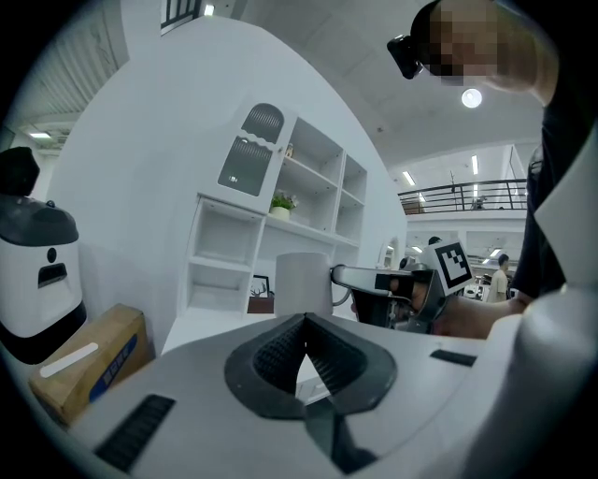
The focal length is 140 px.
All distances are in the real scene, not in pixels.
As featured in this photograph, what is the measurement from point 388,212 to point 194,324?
2111 mm

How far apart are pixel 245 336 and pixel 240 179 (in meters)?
0.605

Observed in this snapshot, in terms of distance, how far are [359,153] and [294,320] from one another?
5.515 feet

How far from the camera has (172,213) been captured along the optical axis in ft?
1.833

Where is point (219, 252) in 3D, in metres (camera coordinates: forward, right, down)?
(0.712, -0.448, 0.065)

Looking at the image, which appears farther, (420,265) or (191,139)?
(191,139)

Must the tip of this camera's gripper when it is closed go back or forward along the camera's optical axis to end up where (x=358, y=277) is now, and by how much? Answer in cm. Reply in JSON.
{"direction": "forward", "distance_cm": 6.4}

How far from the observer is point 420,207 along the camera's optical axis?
3795 millimetres

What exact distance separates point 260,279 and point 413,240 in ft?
18.590

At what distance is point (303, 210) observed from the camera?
38.58 inches

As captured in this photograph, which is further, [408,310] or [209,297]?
[209,297]

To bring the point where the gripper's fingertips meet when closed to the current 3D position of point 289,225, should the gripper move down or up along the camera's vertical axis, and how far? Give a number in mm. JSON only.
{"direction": "up", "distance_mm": 131}

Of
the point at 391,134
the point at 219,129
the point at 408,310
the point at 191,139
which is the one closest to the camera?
the point at 408,310

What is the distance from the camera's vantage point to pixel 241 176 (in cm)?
54.0

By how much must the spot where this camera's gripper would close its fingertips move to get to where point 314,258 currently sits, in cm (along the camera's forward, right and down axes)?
(7.9, 1.1, -2.9)

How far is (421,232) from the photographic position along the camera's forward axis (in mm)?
3644

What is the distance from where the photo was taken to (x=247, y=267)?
59.1 cm

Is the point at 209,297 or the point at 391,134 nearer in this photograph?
the point at 209,297

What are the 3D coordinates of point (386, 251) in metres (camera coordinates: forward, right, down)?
(1.591, 1.068, 0.135)

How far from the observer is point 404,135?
11.382 feet

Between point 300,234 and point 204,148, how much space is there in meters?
0.795

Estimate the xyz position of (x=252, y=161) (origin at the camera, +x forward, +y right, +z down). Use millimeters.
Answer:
(560, -212, -351)

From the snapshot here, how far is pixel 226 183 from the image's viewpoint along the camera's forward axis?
20.10 inches

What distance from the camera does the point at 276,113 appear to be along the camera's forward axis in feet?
1.957

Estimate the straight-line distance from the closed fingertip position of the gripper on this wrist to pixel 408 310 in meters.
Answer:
0.148

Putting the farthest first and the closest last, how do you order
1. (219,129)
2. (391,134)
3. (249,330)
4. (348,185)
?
1. (391,134)
2. (348,185)
3. (219,129)
4. (249,330)

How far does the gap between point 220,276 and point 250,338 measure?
788 millimetres
